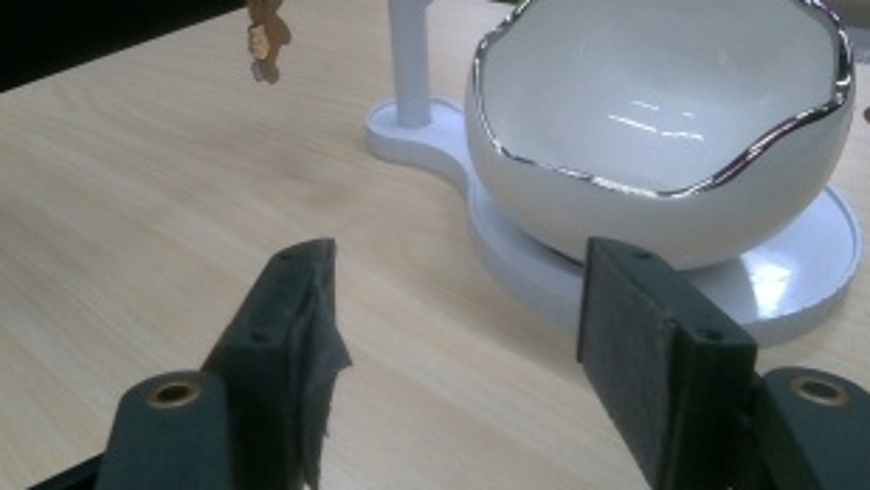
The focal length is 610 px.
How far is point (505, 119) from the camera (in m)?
0.260
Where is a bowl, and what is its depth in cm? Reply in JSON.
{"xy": [660, 102], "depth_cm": 27.4}
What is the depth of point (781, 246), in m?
0.255
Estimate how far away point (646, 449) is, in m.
0.080
